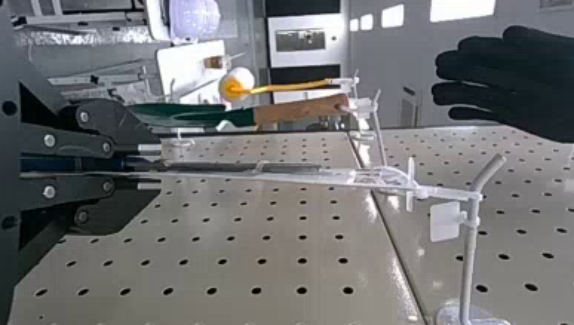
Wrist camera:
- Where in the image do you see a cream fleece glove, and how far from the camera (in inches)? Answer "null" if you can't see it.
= null
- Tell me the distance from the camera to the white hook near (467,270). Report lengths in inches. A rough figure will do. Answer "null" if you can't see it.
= 6
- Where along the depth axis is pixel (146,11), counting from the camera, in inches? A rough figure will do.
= 53
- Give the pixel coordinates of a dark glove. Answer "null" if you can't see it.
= (519,80)
